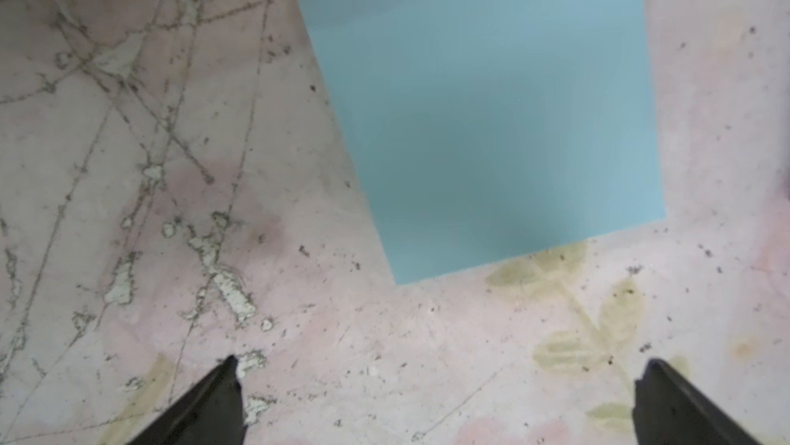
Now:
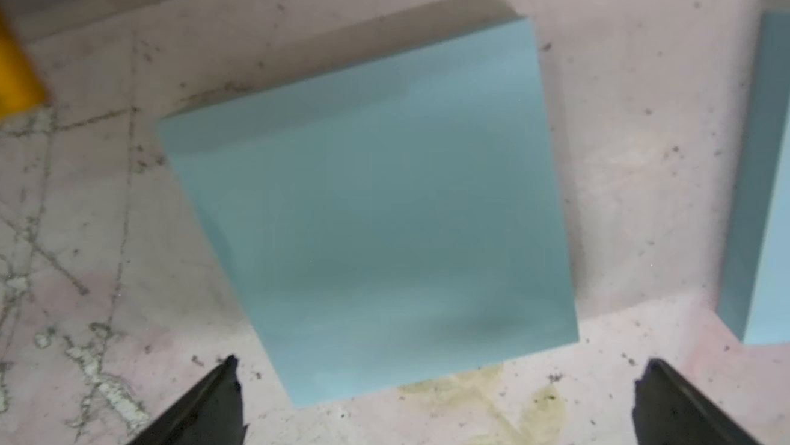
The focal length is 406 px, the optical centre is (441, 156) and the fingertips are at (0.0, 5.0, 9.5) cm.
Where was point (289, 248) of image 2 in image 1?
[403, 122]
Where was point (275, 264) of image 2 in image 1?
[389, 137]
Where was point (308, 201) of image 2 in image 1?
[423, 74]
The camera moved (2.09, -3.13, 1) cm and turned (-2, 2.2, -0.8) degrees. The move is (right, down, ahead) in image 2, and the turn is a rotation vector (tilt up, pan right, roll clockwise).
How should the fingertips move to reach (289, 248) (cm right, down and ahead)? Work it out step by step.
In image 1: (403, 122)
Lens distortion: small
Corrected for the turn = (403, 122) rotated by (2, -2.2, 0.8) degrees = (388, 107)
Shift in y = 107 - 248 = -141 px
Pixels from centre = 107 - 156 = -49 px
Depth = (focal length × move down - pixels from centre × move ahead) / shift = (406 × (-3.13) - (-49) × 1) / (-141) = (-1270.78 - (-49)) / (-141) = -1221.78 / (-141) = 8.7 cm
Right of the camera ≈ -3.2 cm
Down from the camera ≈ 1.8 cm
From the fingertips = (right, down, depth) - fingertips = (-3.2, 1.8, 8.7) - (0.0, 5.0, 9.5) = (-3.2, -3.2, -0.8) cm
If I closed now, would that point be between the fingertips? no
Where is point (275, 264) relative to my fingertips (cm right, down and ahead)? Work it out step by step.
In image 1: (389, 137)
Lens distortion: small
Corrected for the turn = (389, 137) rotated by (2, -2.2, 0.8) degrees = (373, 122)
Shift in y = 122 - 264 = -142 px
Pixels from centre = 122 - 156 = -34 px
Depth = (focal length × move down - pixels from centre × move ahead) / shift = (406 × (-3.13) - (-34) × 1) / (-142) = (-1270.78 - (-34)) / (-142) = -1236.78 / (-142) = 8.7 cm
Right of the camera = (x - centre x) × depth / focal length = (275 - 441) × 8.7 / 406 = -3.6 cm
Down from the camera = (y - centre y) × depth / focal length = (264 - 156) × 8.7 / 406 = 2.3 cm
From the fingertips = (right, down, depth) - fingertips = (-3.6, 2.3, 8.7) - (0.0, 5.0, 9.5) = (-3.6, -2.7, -0.8) cm
If I closed now, would that point be between the fingertips? no
